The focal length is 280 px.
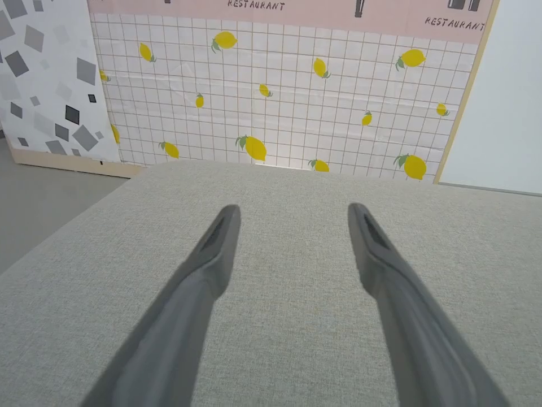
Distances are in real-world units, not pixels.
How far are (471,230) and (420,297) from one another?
1.182ft

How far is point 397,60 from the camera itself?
0.80 m

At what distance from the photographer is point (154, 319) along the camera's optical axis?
6.3 cm

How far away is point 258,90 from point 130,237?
2.406ft

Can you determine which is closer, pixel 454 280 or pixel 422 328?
pixel 422 328

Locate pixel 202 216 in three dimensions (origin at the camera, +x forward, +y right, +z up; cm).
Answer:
(36.3, -8.8, -1.6)

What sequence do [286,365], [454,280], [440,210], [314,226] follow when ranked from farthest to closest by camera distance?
[440,210] → [314,226] → [454,280] → [286,365]

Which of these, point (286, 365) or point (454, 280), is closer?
point (286, 365)

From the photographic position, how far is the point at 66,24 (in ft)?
2.94

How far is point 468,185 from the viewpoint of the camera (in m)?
1.10

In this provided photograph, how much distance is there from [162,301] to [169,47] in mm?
1033

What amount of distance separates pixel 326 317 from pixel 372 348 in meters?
0.04

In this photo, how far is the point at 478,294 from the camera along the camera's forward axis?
0.26 meters

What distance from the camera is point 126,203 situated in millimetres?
406

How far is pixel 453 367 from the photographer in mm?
52

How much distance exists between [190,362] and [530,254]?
410 mm

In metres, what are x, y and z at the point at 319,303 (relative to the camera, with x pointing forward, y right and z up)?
(0.253, 0.045, -0.091)

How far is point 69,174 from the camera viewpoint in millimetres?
1226

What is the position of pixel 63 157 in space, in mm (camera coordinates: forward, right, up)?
(1188, -879, 194)

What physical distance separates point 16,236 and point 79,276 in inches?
33.84

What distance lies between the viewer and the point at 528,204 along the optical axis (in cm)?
43.1

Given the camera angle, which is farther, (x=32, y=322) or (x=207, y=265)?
(x=32, y=322)

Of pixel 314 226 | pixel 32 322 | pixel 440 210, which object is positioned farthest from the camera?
pixel 440 210
